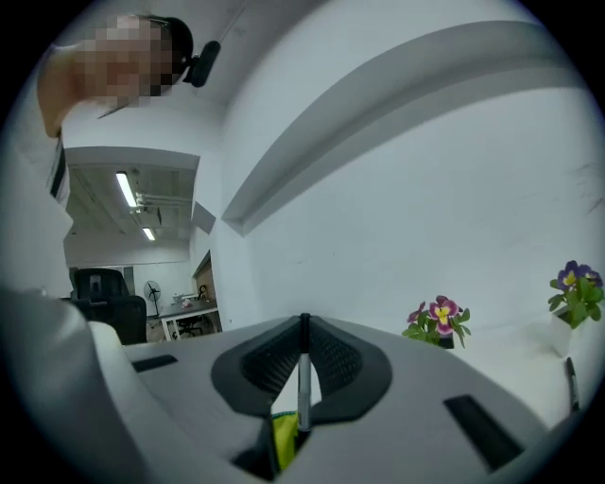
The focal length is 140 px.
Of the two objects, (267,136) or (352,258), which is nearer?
(352,258)

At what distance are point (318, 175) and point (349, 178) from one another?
141 mm

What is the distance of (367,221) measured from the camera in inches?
16.19

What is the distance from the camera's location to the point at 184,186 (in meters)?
2.382

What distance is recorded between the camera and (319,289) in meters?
0.551

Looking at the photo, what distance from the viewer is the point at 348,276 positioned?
1.516 feet

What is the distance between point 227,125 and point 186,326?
4085 mm

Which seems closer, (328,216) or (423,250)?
(423,250)

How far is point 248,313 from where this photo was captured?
921 millimetres

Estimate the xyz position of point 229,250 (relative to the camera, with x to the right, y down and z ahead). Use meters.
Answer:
(-0.546, 0.033, 0.963)

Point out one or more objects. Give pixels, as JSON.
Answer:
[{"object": "gripped pen", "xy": [302, 378]}]

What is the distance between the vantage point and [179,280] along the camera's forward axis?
3658mm

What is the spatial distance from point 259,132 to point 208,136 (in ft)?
3.640

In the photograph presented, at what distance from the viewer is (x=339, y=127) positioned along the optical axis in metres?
0.432

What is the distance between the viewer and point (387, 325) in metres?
0.365

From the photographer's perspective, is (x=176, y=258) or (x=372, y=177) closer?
(x=372, y=177)

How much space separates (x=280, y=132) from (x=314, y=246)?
1.465 ft

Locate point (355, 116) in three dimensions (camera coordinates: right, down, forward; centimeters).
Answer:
(18.1, -45.5, 38.6)
